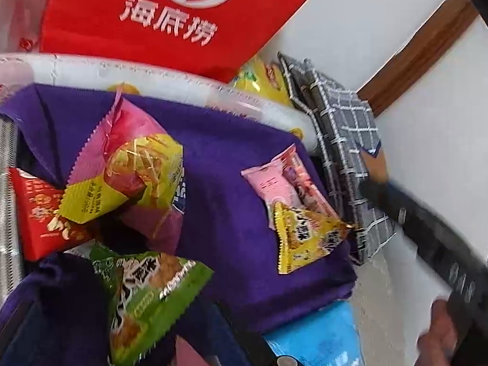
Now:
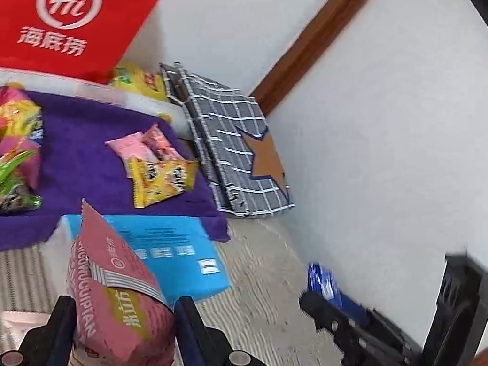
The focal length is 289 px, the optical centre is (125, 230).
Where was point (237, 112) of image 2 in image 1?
[355, 122]
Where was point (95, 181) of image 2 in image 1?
[238, 241]
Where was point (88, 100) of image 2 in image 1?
[221, 112]
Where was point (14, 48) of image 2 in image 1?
[114, 28]
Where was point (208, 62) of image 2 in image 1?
[326, 54]
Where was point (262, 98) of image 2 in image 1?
[371, 99]
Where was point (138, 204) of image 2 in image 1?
[282, 268]
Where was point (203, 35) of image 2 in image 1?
[326, 24]
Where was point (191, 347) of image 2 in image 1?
on the gripper
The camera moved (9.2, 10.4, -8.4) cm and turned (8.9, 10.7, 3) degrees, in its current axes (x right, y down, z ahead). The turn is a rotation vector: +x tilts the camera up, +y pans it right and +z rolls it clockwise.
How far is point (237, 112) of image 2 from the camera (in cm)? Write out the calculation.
Match in image 1: (355, 122)
Lens distortion: too large to triangulate
Estimated depth ≈ 56.6 cm
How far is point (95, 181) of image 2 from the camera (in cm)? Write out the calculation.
Match in image 1: (238, 241)
Lens distortion: too large to triangulate
Estimated depth ≈ 34.0 cm
